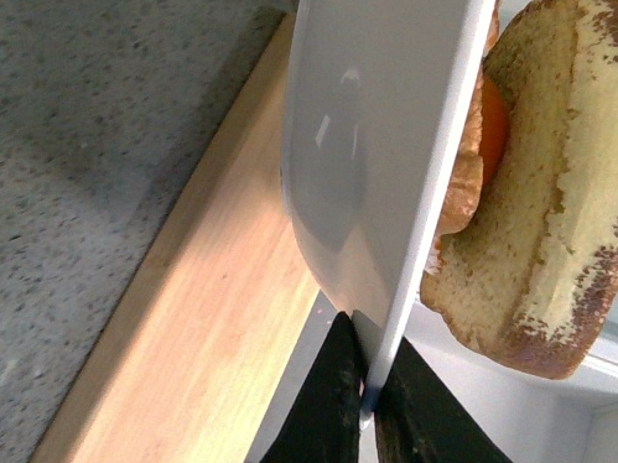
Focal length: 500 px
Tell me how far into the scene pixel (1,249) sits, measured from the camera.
5.4in.

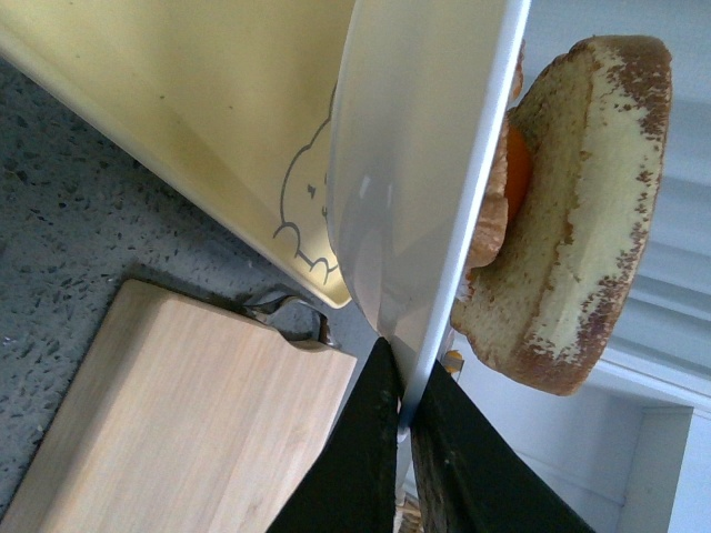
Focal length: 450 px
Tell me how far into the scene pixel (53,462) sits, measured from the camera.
4.6in.

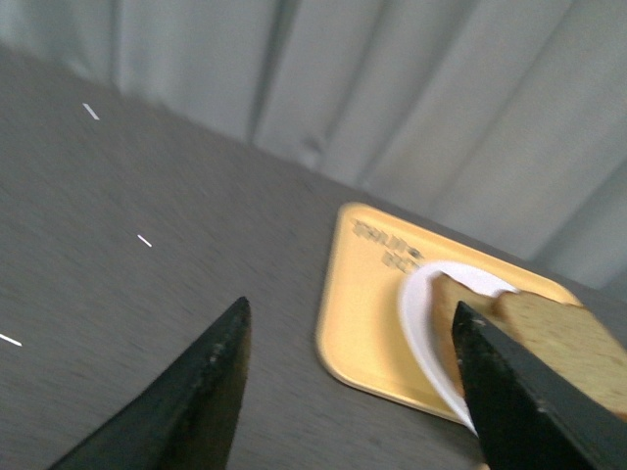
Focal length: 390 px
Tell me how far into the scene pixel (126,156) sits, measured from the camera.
16.7in.

